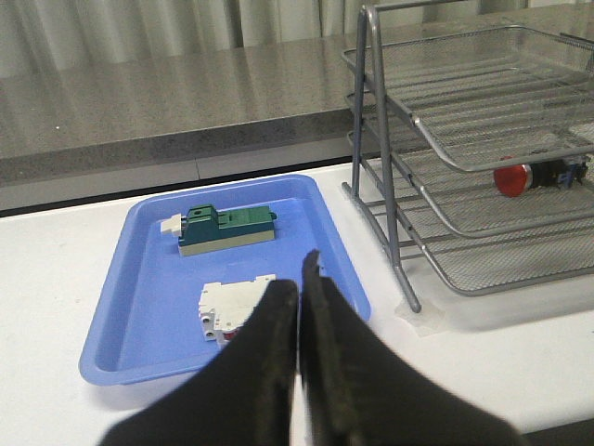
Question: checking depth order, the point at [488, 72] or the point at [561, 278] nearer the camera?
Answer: Pretty sure it's the point at [561, 278].

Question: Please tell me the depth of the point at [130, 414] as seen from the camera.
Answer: That's 0.36 metres.

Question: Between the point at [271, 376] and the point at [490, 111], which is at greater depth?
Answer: The point at [490, 111], I'd say.

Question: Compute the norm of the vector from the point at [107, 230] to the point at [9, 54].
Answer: The distance is about 0.77 metres.

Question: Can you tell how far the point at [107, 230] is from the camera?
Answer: I'd say 0.65 metres.

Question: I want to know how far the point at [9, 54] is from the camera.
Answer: 1.13 metres.

